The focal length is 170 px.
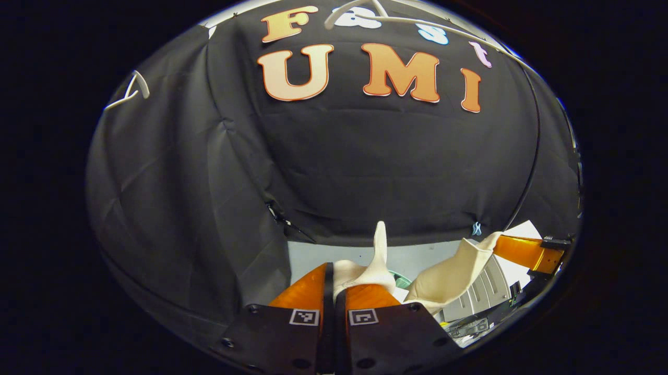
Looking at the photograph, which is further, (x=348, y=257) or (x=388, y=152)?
(x=348, y=257)

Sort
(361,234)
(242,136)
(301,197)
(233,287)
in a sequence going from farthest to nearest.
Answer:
(361,234) > (301,197) > (242,136) > (233,287)

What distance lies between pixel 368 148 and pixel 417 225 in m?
0.704

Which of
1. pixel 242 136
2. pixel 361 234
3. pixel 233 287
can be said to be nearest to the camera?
pixel 233 287

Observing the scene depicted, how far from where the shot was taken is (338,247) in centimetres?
111.7

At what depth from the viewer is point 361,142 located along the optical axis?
708 millimetres

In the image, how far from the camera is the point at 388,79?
0.520 meters

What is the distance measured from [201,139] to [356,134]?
0.703 metres

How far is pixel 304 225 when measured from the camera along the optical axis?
1.081 meters

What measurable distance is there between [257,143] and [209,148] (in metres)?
0.271

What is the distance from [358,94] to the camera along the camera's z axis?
22.58 inches

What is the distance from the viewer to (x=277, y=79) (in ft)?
1.776

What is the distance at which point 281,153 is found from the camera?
31.45 inches

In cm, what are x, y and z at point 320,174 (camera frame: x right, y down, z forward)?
(-6.8, -8.2, 82.5)

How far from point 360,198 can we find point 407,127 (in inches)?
19.02

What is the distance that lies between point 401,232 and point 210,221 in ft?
3.733

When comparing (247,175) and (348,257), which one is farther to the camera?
(348,257)

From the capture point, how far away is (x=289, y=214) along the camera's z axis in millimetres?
1040

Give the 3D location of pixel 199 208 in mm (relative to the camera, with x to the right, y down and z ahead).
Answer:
(-578, 95, 540)

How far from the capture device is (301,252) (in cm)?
107.8

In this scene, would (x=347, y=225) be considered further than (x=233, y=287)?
Yes

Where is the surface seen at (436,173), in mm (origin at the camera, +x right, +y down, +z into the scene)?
(545, -94, 772)

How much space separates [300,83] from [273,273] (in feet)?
3.623
